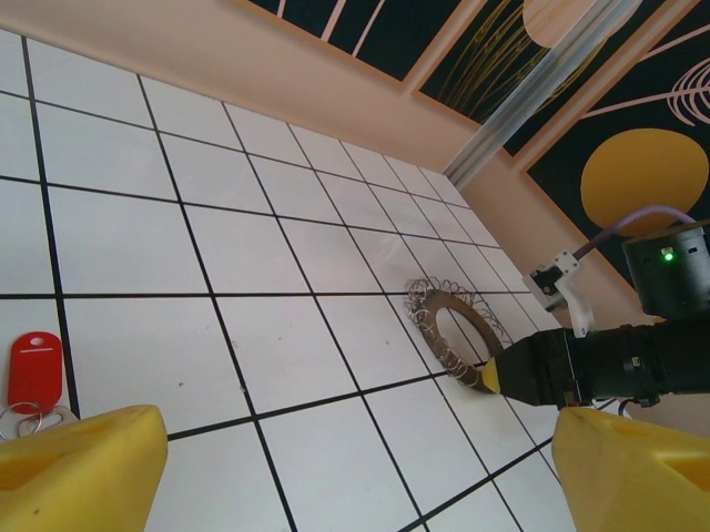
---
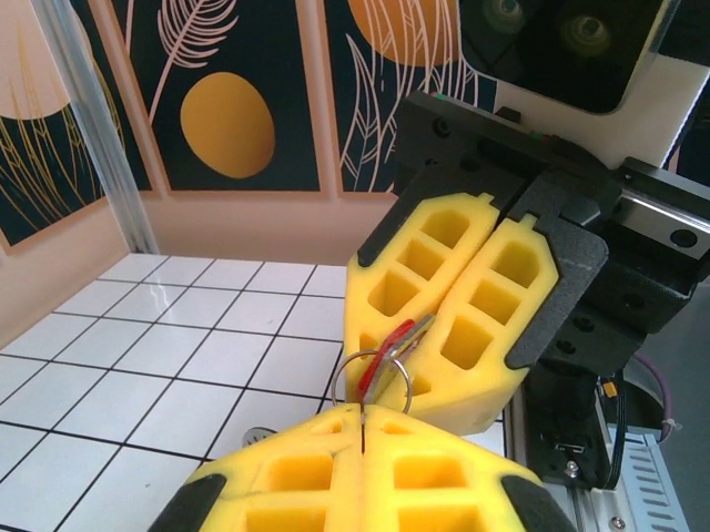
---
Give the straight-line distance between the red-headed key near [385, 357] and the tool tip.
about 1.6 centimeters
